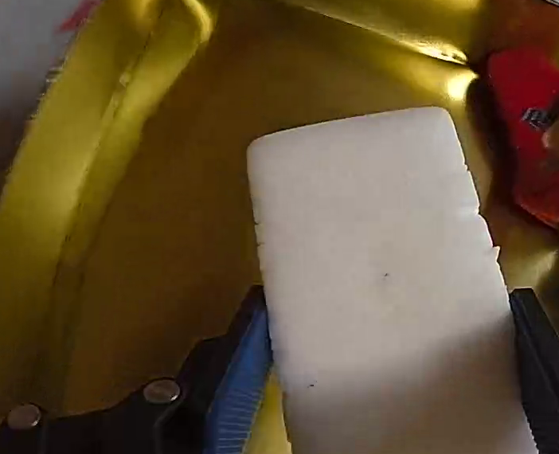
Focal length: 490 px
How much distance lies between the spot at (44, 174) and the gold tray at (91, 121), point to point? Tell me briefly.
Straight line: 35 millimeters.
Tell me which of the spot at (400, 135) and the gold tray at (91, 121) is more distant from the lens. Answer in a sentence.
The farther one is the gold tray at (91, 121).
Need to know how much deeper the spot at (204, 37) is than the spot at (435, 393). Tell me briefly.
About 101 millimeters further away.
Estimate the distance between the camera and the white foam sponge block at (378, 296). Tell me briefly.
109 millimeters.
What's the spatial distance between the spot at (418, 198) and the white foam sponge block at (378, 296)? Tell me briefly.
Looks like 26 millimeters.
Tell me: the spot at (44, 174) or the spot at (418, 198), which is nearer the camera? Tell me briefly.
Going with the spot at (418, 198).
